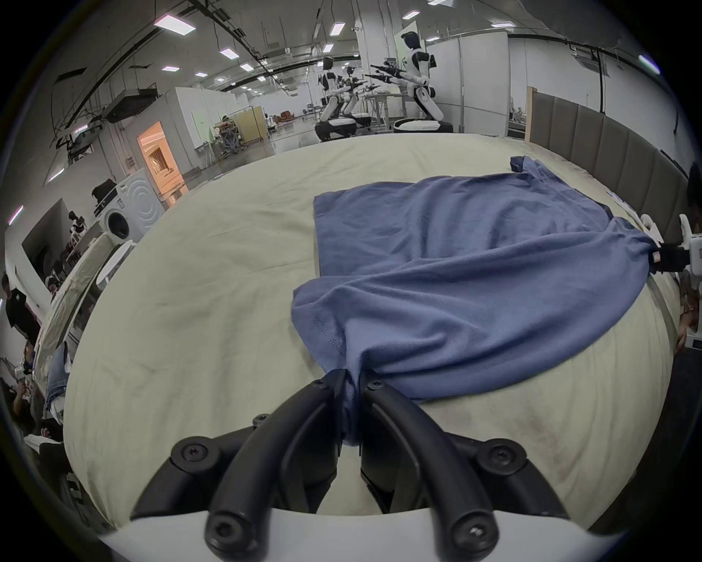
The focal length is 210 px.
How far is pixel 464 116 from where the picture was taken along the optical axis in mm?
2275

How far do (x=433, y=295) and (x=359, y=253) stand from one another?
8.8cm

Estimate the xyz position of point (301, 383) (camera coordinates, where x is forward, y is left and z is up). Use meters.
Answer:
(0.136, 0.037, -0.074)

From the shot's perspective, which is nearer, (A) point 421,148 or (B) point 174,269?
(B) point 174,269

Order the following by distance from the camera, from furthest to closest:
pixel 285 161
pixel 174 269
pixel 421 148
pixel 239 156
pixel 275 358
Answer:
pixel 239 156, pixel 285 161, pixel 421 148, pixel 174 269, pixel 275 358

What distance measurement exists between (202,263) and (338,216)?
0.720 ft

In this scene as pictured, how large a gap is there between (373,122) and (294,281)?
5.24 m

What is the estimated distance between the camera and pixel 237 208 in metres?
0.39

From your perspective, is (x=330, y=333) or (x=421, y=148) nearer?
(x=330, y=333)

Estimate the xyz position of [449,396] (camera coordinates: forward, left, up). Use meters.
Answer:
(0.104, -0.059, -0.069)

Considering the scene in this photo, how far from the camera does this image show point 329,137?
120.46 inches

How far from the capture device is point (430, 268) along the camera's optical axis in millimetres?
152

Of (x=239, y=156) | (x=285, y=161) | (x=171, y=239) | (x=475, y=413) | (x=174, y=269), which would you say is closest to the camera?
(x=475, y=413)

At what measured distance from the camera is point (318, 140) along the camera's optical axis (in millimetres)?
3527

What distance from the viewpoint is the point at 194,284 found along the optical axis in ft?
0.77

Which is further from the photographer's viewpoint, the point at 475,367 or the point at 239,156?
the point at 239,156

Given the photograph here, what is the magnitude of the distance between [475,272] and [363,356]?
0.11m

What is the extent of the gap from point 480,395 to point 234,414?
17.5cm

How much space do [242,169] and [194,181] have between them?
527.5 cm

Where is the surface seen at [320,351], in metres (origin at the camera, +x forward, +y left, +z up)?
(0.133, 0.021, -0.047)

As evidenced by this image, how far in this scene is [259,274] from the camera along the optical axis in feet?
0.73

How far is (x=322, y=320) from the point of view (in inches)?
5.54

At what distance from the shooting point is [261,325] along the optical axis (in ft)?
0.58
